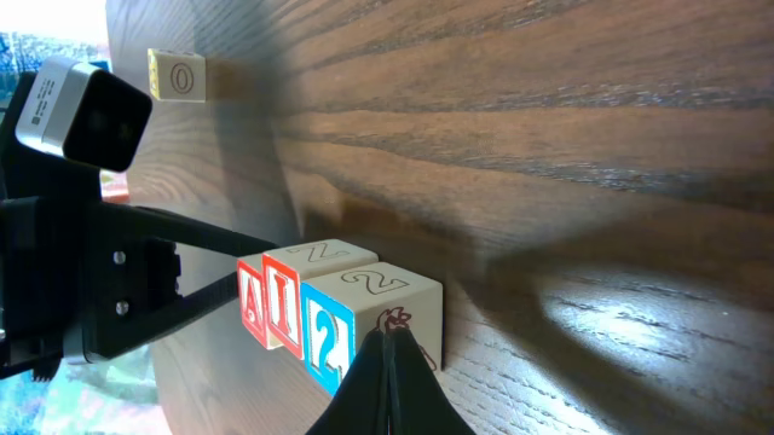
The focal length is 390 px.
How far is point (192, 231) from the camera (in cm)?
17.0
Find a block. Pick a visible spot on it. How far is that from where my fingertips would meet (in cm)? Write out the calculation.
Where the fingertips would meet: at (382, 359), depth ≈ 9.5 cm
Block: at (360, 300), depth ≈ 10.0 cm
Ahead = object depth − fingertip depth = 10.0 − 9.5 = 0.5 cm
Right of the fingertips ≈ -0.5 cm
Down from the fingertips ≈ -1.3 cm
Distance = √(ahead² + right² + down²) = √(0.5² + (-0.5)² + (-1.3)²) = 1.5 cm
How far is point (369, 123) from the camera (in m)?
0.129
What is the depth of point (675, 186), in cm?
6.5
